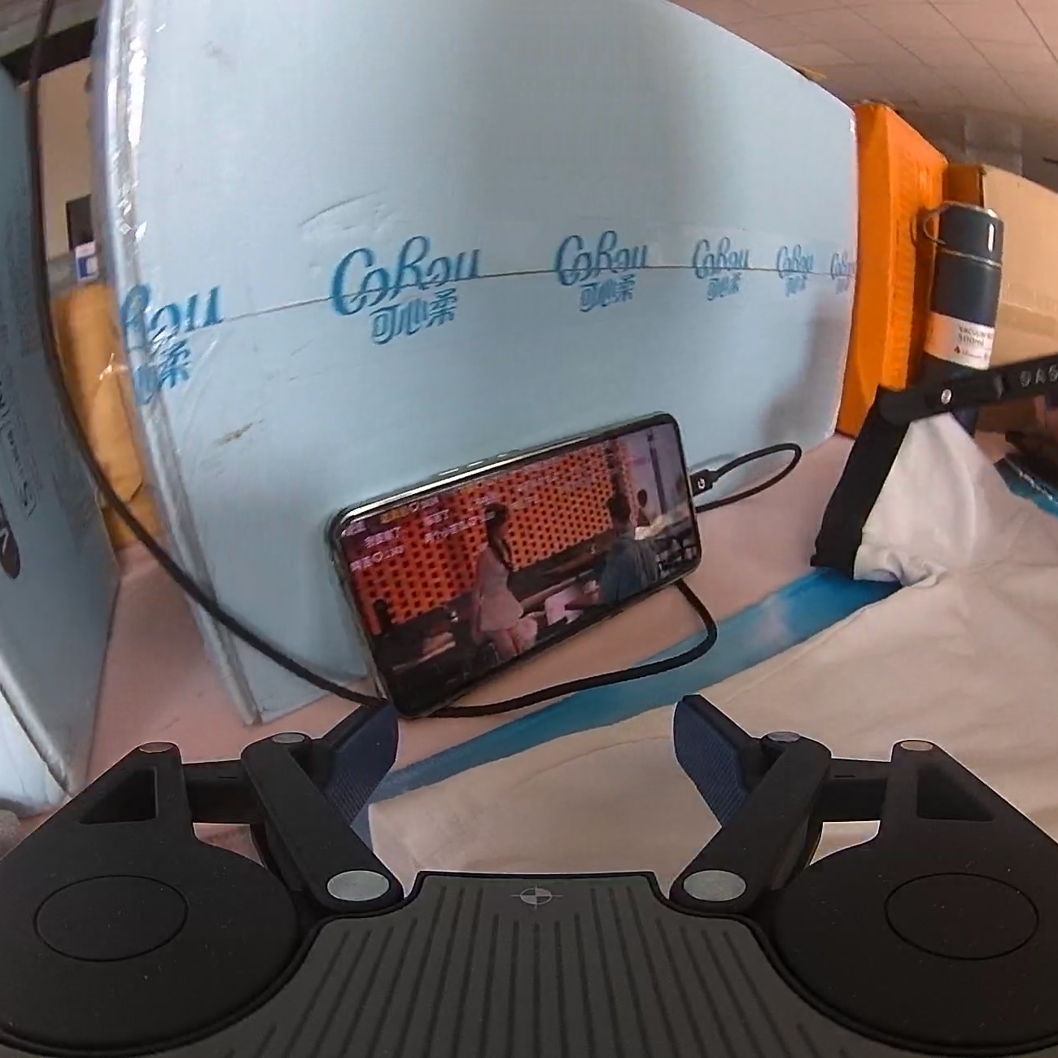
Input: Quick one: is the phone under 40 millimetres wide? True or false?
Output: false
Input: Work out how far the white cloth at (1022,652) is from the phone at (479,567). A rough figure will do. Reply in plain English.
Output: roughly 230 millimetres
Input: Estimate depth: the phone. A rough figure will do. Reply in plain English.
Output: Close to 206 millimetres.
